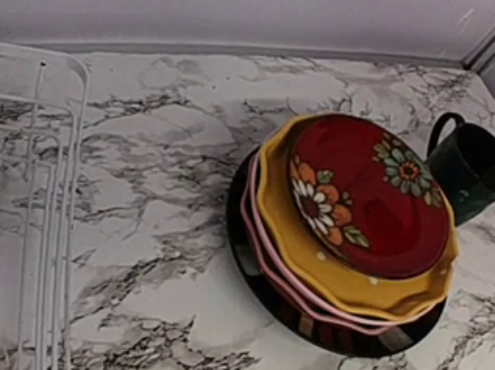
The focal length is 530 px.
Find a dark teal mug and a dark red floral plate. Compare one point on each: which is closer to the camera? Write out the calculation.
Dark teal mug: at (458, 158), depth ≈ 51.6 cm
Dark red floral plate: at (370, 200), depth ≈ 45.0 cm
Compare the depths: 45.0 < 51.6
Closer: dark red floral plate
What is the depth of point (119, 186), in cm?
40.9
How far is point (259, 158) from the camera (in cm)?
40.7
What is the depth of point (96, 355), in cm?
32.3
